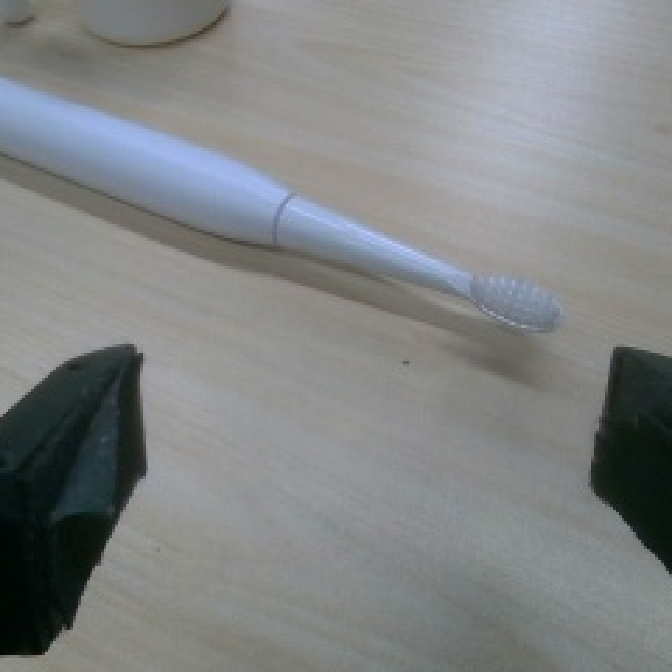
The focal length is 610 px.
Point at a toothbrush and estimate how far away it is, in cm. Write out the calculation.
Position in the image: (166, 175)
Opposite edges: (227, 237), (252, 169)
Apparent size = sqrt((252 - 227)^2 + (237 - 169)^2) = 72 px
Actual size ≈ 2.1 cm
Depth = focal length * actual size / apparent size = 610 * 2.1 / 72 = 17.8 cm
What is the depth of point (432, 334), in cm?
17.1
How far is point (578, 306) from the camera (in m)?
0.175
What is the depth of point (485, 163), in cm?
21.3
